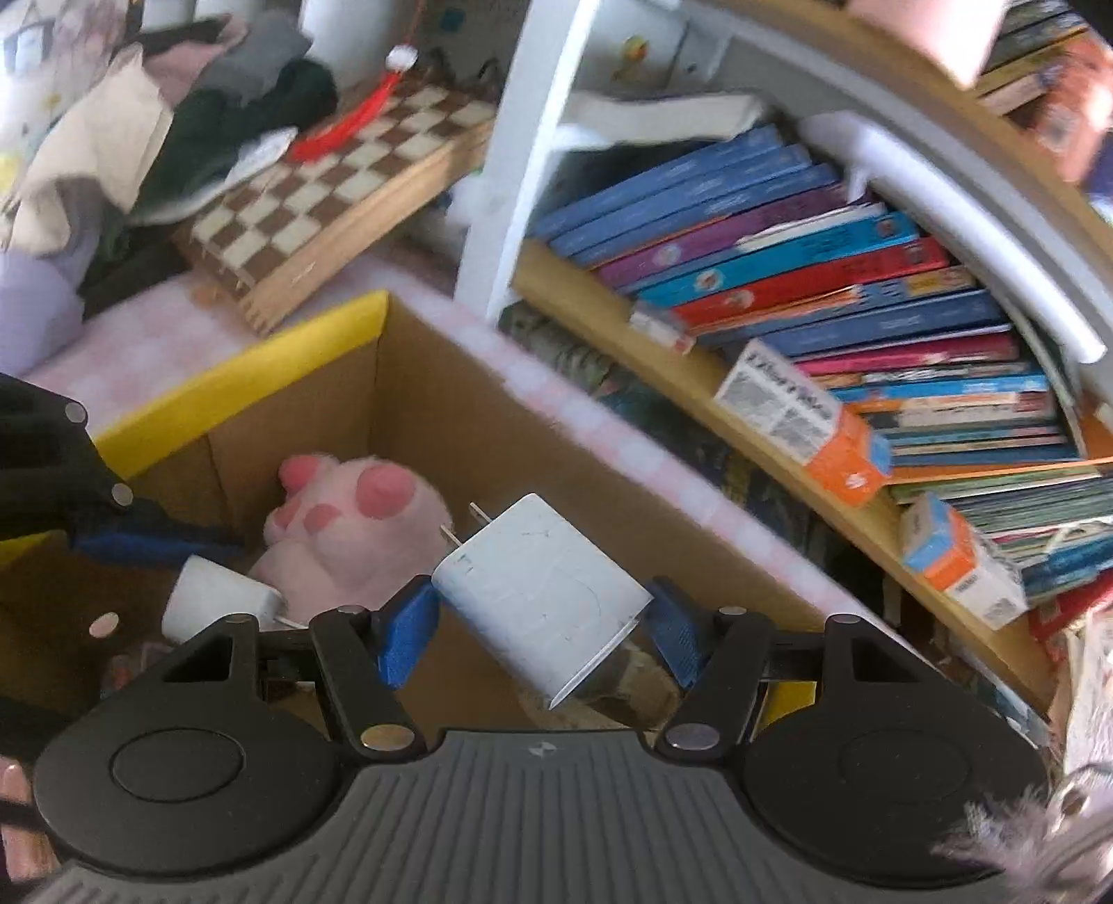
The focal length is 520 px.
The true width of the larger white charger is 1.9 inches.
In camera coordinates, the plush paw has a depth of 7.3 inches.
